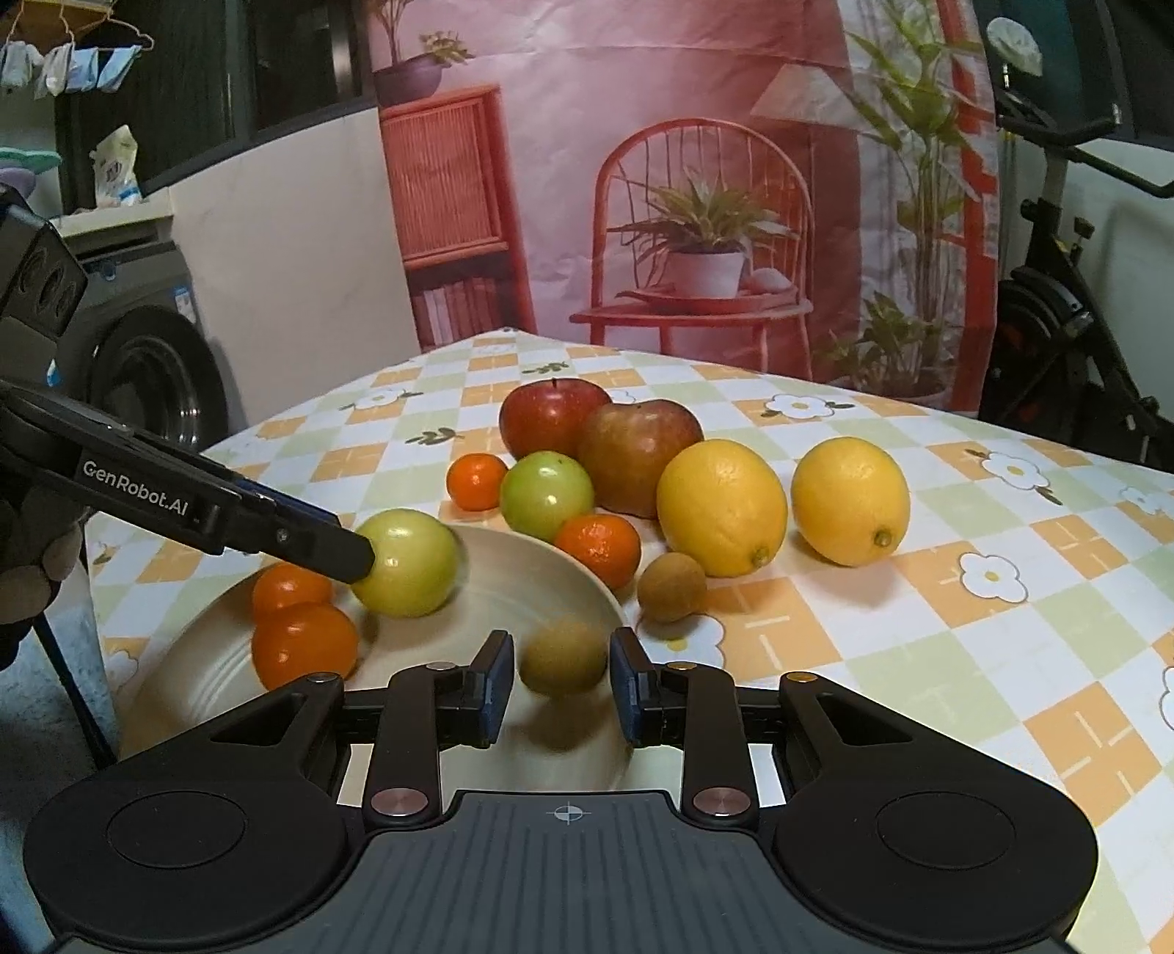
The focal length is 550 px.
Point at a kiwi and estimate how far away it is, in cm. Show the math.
Location: (670, 591)
Edges: (638, 598), (704, 576)
Apparent span = √((704 - 638)² + (598 - 576)²) = 70 px
Actual span ≈ 2.8 cm
Distance from the camera = focal length × actual span / apparent span = 550 × 2.8 / 70 = 22.0 cm
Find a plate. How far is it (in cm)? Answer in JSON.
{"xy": [519, 584], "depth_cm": 23.2}
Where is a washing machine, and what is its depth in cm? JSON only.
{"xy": [136, 356], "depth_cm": 94.9}
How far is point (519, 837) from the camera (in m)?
0.052
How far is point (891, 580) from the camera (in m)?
0.221
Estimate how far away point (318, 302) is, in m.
1.157
